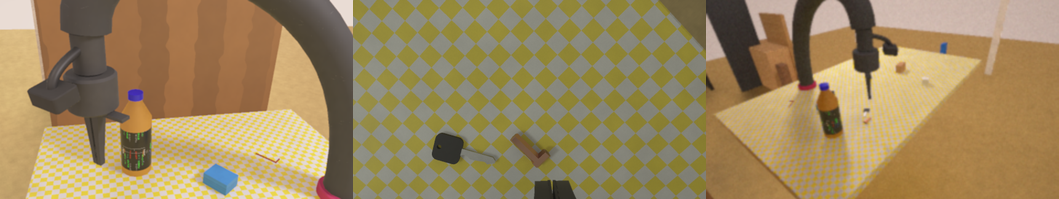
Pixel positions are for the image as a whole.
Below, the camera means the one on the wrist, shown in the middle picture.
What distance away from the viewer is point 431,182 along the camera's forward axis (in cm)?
26.5

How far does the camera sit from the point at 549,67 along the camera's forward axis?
0.800ft

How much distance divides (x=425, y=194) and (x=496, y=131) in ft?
0.295

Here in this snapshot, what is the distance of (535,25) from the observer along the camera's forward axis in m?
0.238

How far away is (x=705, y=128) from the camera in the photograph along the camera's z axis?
0.249 meters

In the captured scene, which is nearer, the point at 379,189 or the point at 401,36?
the point at 401,36

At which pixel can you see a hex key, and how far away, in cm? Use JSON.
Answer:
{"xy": [530, 151], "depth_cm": 24.9}

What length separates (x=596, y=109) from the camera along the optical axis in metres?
0.249

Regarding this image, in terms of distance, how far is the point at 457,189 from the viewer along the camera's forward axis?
0.870 feet

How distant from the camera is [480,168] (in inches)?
10.27

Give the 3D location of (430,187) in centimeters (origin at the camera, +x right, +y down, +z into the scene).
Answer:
(-9.1, 8.0, 26.5)

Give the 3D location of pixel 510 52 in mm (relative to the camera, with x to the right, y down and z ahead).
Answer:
(-16, -39, 243)

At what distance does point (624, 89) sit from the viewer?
0.245 metres

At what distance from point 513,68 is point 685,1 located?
2.815 feet

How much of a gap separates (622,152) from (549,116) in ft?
0.236

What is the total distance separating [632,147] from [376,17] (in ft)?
0.796
